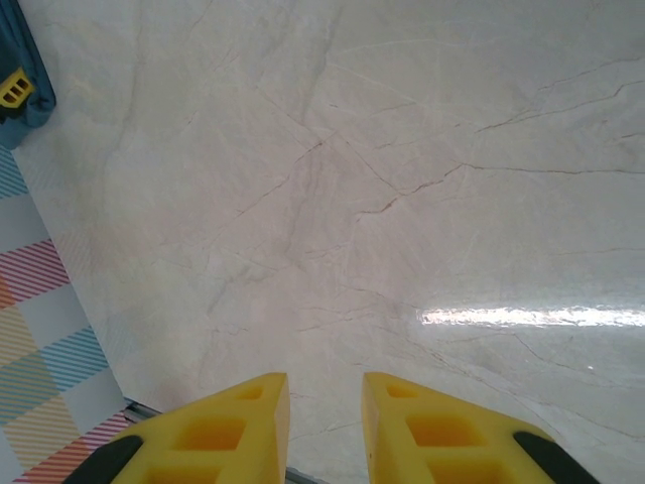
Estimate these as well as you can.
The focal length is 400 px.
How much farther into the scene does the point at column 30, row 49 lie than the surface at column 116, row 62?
9.1 centimetres
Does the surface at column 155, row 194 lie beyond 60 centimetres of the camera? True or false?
false
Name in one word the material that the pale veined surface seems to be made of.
Marble
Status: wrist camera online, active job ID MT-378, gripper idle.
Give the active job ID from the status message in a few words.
Job ID MT-378
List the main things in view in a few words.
Marbled surface, checkered patterned material, teal fabric-like item, yellow gripper fingers
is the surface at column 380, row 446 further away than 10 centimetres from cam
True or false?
false
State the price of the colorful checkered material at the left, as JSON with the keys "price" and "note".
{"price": null, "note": "can't tell from the photo"}
